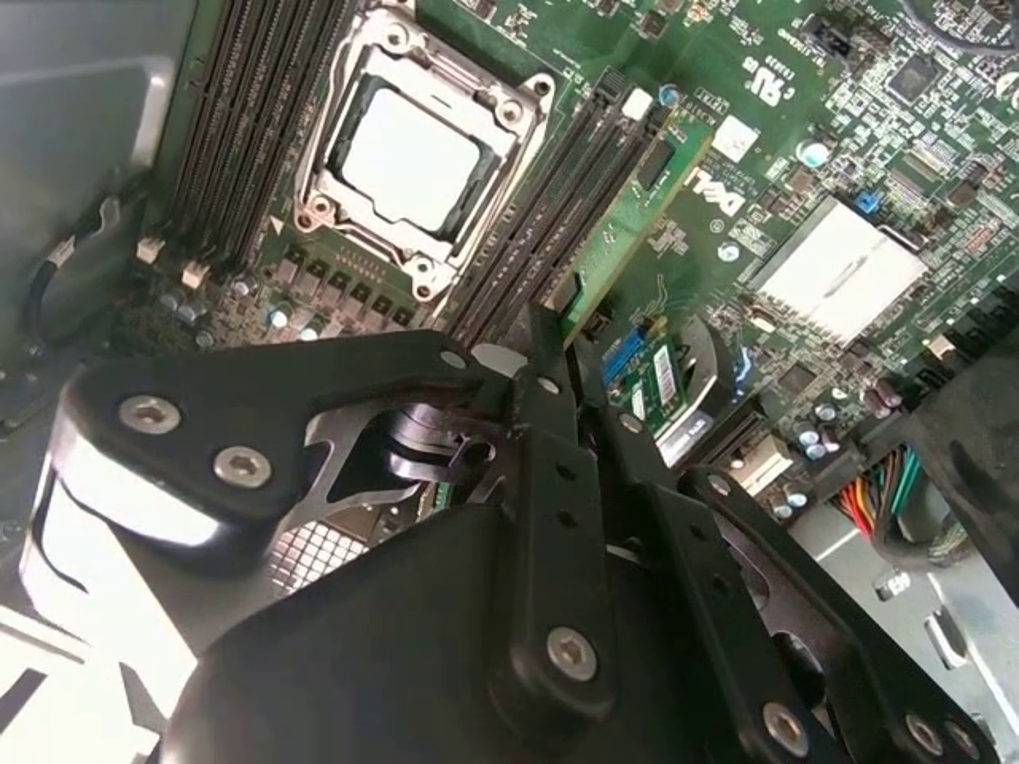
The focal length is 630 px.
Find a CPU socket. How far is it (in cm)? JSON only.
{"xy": [425, 142], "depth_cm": 22.9}
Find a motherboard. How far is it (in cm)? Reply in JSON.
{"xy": [755, 198], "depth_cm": 23.2}
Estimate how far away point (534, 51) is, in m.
0.21
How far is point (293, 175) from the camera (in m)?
0.25
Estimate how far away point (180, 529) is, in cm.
6.9
